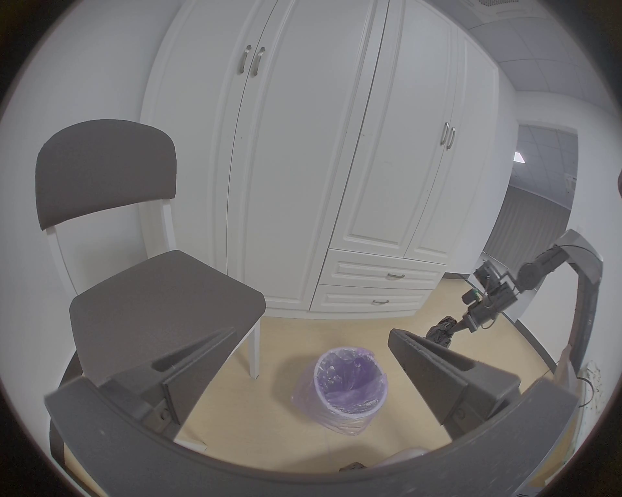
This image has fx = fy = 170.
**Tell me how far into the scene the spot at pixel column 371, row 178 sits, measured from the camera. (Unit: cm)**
About 56.7 cm.

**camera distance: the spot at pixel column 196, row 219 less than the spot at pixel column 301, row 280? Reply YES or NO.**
YES.

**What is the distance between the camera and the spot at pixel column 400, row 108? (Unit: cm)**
About 44.7 cm.

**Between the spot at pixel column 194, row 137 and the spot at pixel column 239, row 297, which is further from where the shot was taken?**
The spot at pixel column 194, row 137.

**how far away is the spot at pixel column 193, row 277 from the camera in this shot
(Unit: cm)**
About 36.3 cm.

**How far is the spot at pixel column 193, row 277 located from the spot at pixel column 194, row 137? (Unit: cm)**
About 44.6 cm.

